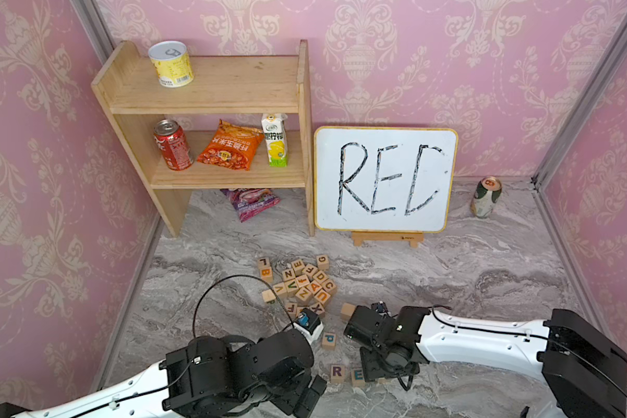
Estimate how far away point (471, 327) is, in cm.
53.7
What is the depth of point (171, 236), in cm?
108.8
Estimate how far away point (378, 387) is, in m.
0.840
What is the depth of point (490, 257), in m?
1.052
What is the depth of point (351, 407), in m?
0.815
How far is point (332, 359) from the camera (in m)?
0.878
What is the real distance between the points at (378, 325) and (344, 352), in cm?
25.8
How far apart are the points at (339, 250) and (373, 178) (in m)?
0.224
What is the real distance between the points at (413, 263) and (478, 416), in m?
0.380
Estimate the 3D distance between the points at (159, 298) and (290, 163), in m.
0.473
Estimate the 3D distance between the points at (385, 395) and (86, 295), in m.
0.696
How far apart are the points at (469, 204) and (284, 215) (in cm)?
55.0
